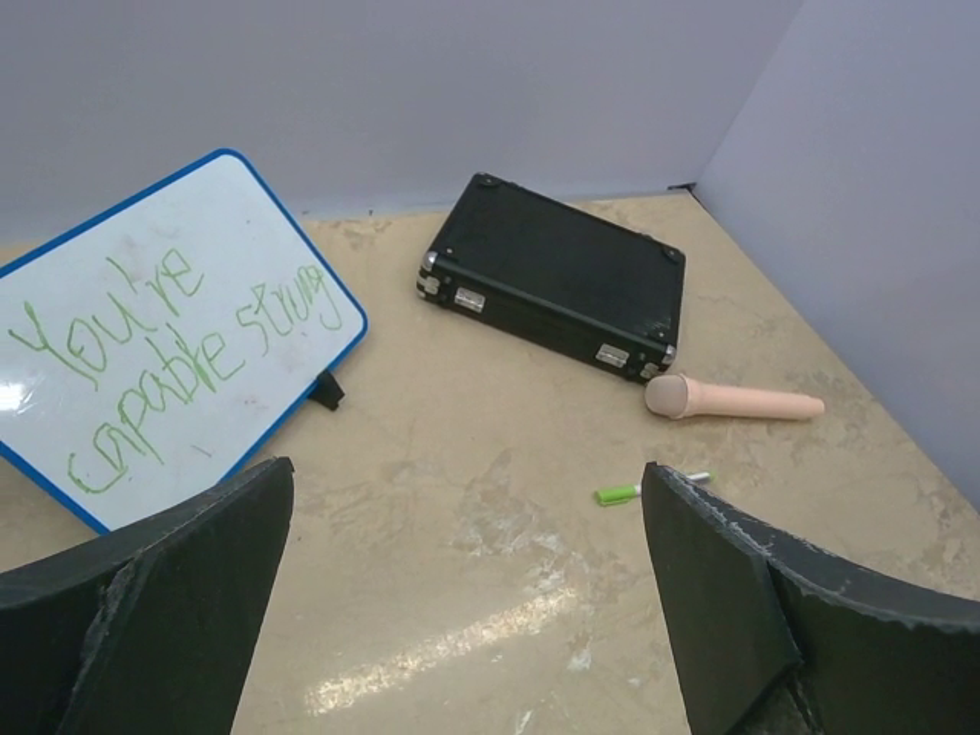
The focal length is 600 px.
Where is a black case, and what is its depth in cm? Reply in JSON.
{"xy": [518, 261], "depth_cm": 67.7}
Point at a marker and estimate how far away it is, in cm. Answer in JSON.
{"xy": [610, 496], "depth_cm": 58.0}
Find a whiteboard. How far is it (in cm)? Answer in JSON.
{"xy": [175, 325], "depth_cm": 46.7}
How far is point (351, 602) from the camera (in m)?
0.464
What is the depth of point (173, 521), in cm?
10.1
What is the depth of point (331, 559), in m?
0.480
